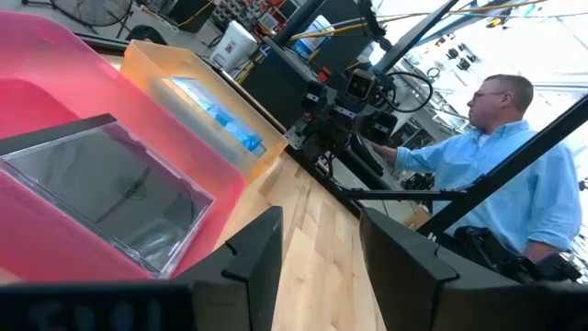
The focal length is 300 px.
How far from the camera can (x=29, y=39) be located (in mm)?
268

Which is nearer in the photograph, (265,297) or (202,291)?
(202,291)

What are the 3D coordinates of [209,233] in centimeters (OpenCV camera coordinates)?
(-8.4, 6.3, 28.4)

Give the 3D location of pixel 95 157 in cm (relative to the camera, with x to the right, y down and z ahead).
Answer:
(-17.5, -0.9, 25.6)

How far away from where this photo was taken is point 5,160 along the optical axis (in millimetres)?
199

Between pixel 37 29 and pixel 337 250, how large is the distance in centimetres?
43.1

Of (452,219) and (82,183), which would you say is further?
(452,219)

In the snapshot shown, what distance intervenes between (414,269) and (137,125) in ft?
1.091

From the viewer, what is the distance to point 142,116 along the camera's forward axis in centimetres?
32.4

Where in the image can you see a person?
(545, 193)

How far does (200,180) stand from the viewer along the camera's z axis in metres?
0.338

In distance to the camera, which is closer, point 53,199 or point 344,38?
point 53,199

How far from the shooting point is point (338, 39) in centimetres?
154.2

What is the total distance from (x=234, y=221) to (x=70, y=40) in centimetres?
24.7

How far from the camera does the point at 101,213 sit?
0.727ft

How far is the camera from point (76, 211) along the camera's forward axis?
20.6 centimetres

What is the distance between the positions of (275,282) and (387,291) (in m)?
0.032

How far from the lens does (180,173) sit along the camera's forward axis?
12.64 inches
